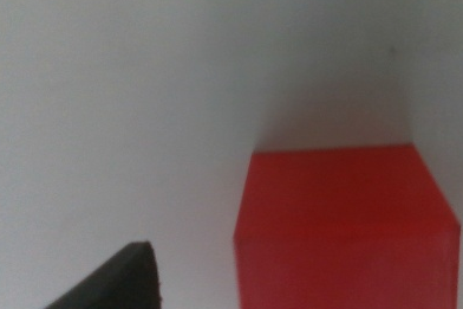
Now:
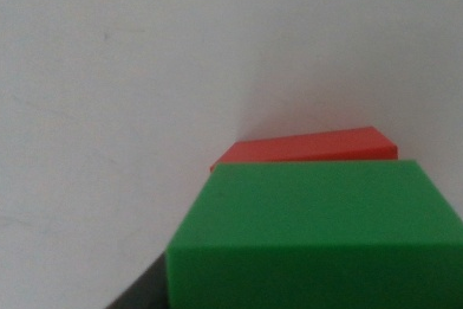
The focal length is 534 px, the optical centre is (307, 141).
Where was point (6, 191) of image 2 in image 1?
out of view
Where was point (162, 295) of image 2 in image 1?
on the gripper
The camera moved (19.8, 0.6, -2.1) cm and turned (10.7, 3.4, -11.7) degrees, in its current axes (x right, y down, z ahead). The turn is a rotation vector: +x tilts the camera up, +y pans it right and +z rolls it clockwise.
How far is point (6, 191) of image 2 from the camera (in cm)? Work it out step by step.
Same point in image 1: out of view, so can't triangulate
Depth ≈ 18.4 cm
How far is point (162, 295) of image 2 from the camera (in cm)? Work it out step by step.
Same point in image 1: it moves with the camera, so can't triangulate
Depth ≈ 9.2 cm
